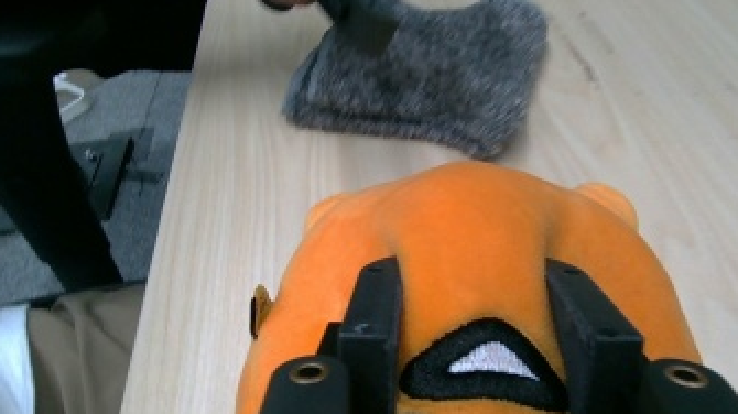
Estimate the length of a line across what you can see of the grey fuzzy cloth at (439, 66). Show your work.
Physical span ≈ 13.0 cm
Edges: (318, 45), (532, 83)
Span in pixels = sqrt((532 - 318)^2 + (83 - 45)^2) = 217 px
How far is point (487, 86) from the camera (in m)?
0.256
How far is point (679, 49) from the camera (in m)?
0.327
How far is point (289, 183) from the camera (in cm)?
26.2
